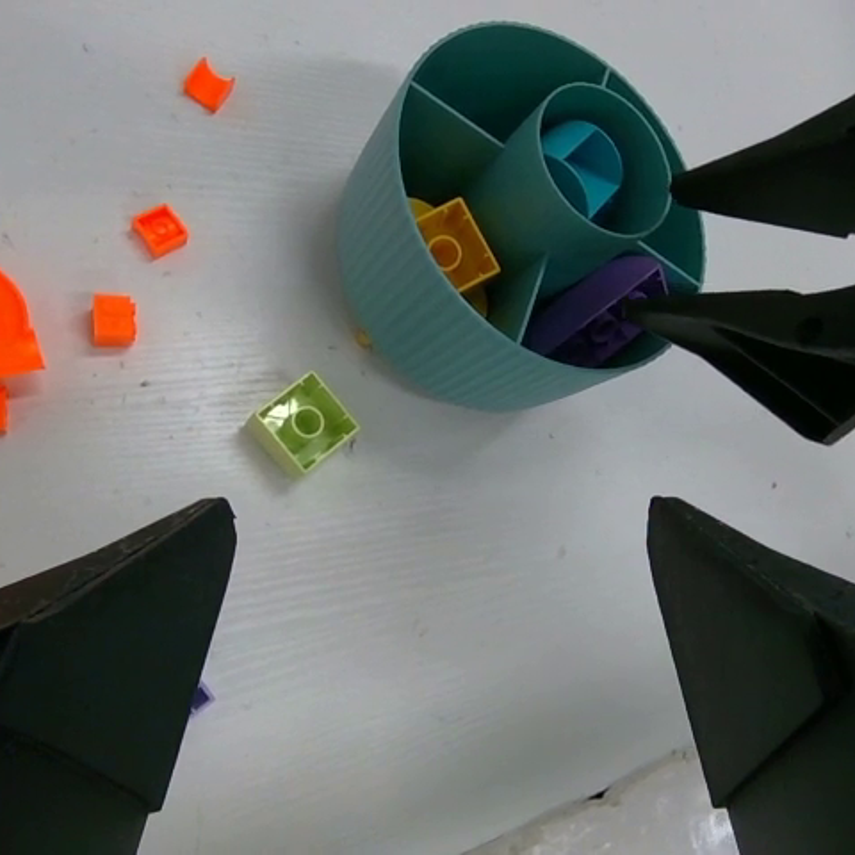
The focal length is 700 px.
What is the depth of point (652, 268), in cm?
28.5
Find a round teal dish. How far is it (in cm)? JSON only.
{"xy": [460, 129], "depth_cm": 25.9}
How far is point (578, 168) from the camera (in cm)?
27.6
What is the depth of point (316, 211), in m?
0.33
